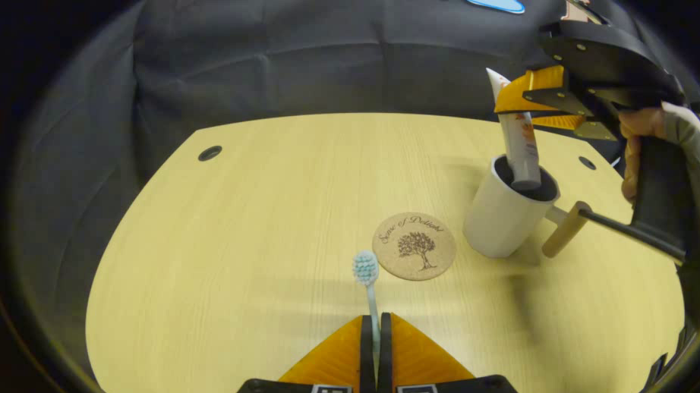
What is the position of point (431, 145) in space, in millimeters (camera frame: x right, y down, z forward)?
(175, -130, 499)

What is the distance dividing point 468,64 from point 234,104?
0.811 meters

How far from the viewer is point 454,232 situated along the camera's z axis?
31.4 centimetres

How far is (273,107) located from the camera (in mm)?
777

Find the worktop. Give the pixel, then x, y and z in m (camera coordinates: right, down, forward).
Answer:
(231,281), at (-0.158, 0.120, 0.274)

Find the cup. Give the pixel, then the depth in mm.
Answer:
(501, 220), 235 mm

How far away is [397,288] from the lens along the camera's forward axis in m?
0.257

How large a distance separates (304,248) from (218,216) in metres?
0.177

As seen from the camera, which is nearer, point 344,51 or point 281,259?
point 281,259

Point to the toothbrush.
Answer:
[368,281]

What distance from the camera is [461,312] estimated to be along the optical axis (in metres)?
0.224

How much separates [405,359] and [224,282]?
277 mm

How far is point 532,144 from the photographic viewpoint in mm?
217

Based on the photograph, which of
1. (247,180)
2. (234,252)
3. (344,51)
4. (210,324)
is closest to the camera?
(210,324)

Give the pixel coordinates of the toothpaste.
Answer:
[520, 140]

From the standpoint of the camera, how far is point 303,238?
323mm

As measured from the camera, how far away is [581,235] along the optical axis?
0.884ft

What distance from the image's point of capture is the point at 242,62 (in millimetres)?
657

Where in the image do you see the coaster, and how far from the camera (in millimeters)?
(414, 246), 300 millimeters

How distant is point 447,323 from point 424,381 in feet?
0.633

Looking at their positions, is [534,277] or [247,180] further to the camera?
[247,180]

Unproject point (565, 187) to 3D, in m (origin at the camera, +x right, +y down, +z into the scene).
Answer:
(0.446, -0.035, 0.361)
